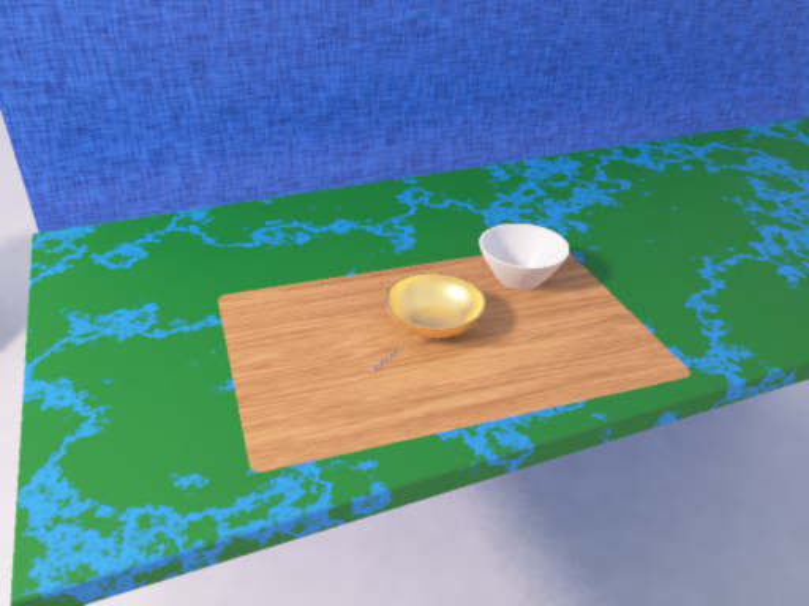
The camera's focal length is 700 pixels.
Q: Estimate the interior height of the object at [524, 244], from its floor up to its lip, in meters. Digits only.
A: 0.045
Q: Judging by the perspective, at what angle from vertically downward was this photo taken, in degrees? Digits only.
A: 56
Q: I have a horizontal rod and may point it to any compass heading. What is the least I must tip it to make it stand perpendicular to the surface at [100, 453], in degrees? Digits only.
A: 90
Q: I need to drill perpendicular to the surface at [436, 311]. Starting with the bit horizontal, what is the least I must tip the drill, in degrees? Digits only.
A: 89
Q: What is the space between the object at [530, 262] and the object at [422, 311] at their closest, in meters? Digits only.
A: 0.041
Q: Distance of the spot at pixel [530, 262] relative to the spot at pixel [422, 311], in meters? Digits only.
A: 0.178
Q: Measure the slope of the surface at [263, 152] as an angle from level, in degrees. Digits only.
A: 90
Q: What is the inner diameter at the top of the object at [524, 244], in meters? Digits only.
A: 0.104
